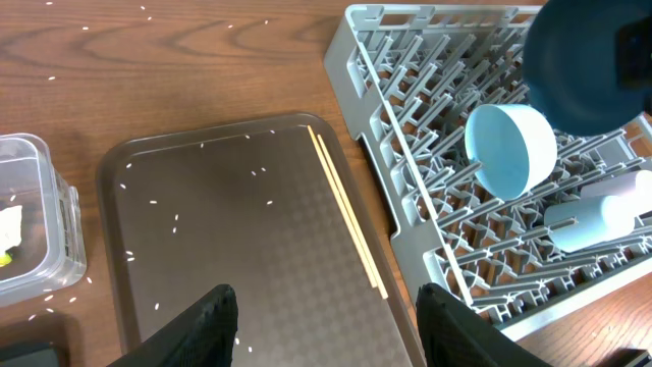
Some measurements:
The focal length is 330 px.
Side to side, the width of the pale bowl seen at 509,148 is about 0.10 m.
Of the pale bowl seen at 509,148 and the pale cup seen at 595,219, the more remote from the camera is the pale cup.
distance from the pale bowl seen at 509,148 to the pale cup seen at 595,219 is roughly 0.20 m
